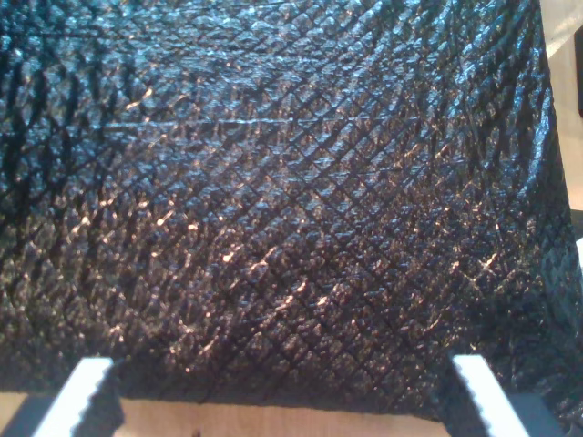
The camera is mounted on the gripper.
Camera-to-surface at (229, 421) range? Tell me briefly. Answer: Roughly 27.5 centimeters from the viewpoint.
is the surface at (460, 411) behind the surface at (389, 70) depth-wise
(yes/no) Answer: no
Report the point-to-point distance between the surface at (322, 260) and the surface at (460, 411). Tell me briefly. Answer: Looks like 9.7 centimeters.
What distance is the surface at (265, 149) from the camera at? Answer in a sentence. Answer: I'd say 21.7 centimeters.
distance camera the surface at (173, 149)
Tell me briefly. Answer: Looks like 21.1 centimeters.
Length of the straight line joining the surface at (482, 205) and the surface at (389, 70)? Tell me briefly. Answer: About 7.2 centimeters.
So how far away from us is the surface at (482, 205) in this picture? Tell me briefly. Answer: About 22.5 centimeters from the camera.
